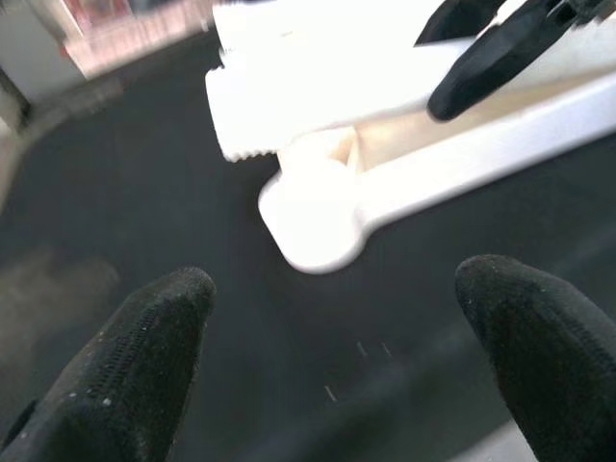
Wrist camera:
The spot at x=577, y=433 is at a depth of 62 millimeters.
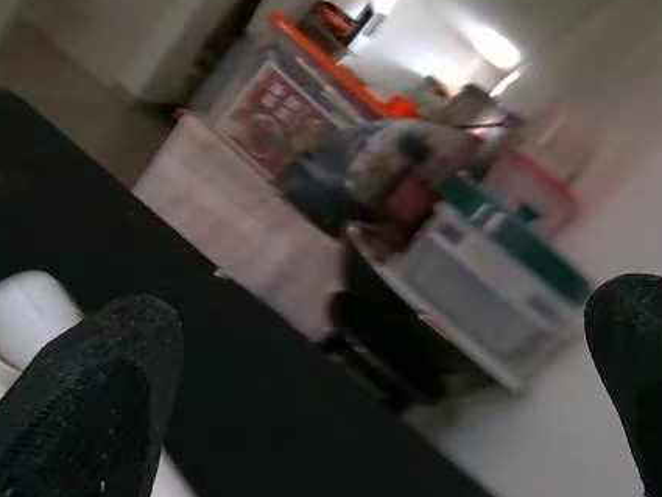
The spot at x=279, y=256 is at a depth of 1313 millimeters.
